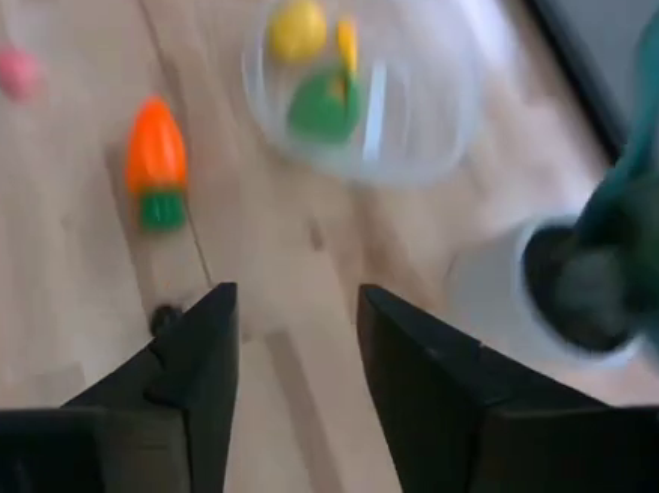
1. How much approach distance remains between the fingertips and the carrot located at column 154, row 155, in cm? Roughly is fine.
The axial distance from the jaws to the carrot located at column 154, row 155 is 21 cm.
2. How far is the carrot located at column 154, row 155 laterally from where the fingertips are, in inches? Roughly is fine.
The left/right gap between the gripper fingers and the carrot located at column 154, row 155 measures 3 in left.
